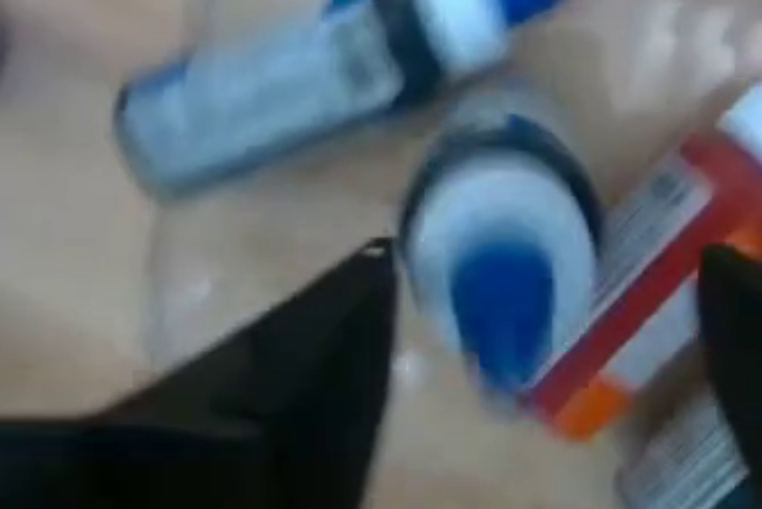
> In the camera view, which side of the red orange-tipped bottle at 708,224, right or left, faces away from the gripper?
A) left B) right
B
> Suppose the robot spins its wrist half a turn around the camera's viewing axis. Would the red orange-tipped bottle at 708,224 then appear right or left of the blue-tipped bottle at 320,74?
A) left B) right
A
